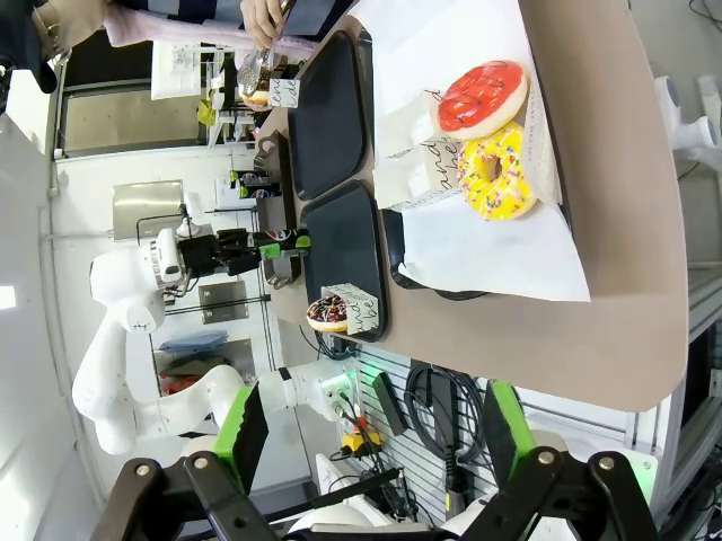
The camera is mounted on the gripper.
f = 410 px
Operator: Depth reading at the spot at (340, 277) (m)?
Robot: Around 0.69 m.
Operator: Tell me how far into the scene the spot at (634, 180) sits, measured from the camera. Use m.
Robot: Somewhere near 0.25 m.
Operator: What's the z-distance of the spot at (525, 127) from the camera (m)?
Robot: It's about 0.28 m away.
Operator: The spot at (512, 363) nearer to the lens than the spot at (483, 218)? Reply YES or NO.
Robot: NO.
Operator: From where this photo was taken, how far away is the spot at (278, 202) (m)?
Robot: Maybe 0.90 m.
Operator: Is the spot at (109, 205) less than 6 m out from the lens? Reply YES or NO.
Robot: YES.
